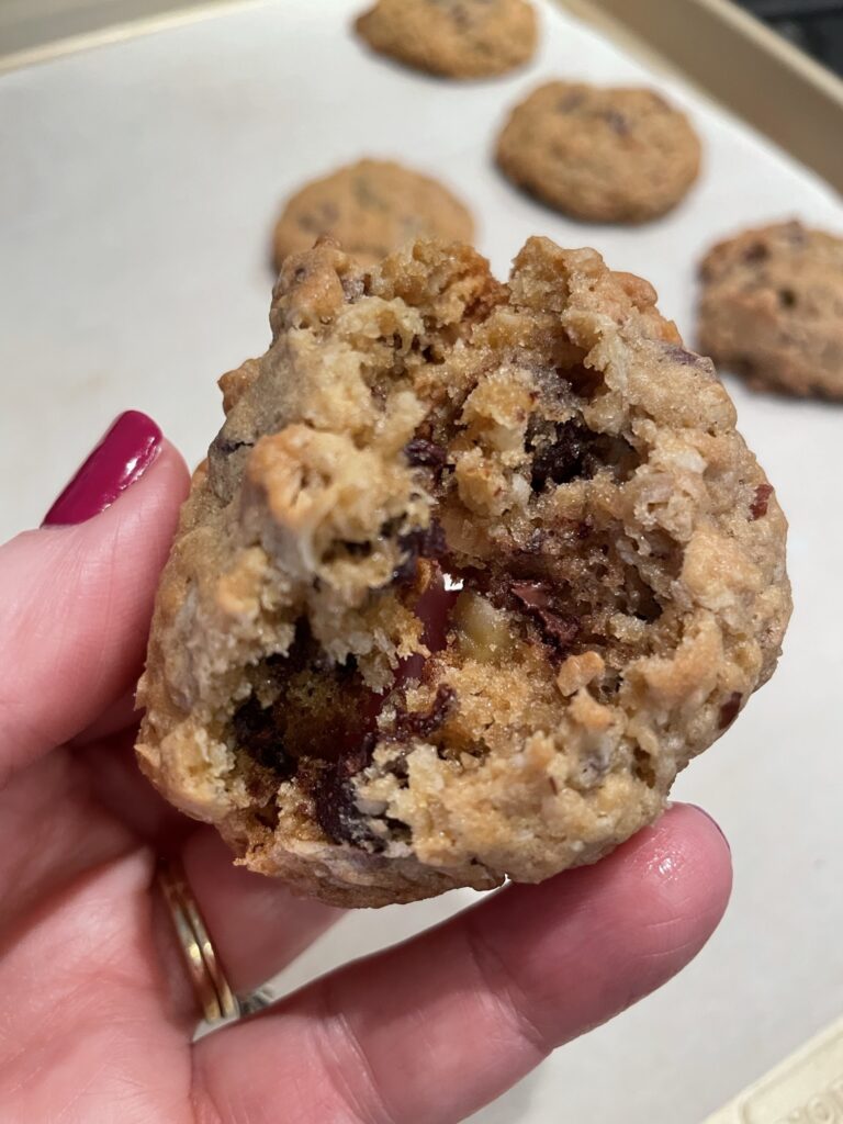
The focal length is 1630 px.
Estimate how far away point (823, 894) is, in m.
0.238
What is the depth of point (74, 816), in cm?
20.3
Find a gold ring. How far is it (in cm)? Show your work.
Position in the image: (200, 950)
Opposite edges: (163, 862), (228, 1020)
Size in pixels = √((228 − 163)² + (1020 − 862)²) = 171 px
True size ≈ 2.1 cm
Distance = focal length × true size / size in pixels = 1630 × 2.1 / 171 = 20.0 cm
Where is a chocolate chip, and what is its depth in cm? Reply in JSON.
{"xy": [343, 798], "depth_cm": 14.9}
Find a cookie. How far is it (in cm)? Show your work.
Position in the image: (457, 575)
Opposite edges: (268, 873), (645, 283)
Size in pixels = √((645 − 268)² + (873 − 283)²) = 700 px
True size ≈ 6.6 cm
Distance = focal length × true size / size in pixels = 1630 × 6.6 / 700 = 15.4 cm
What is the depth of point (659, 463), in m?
0.151
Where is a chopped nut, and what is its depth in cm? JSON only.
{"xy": [481, 628], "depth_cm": 15.9}
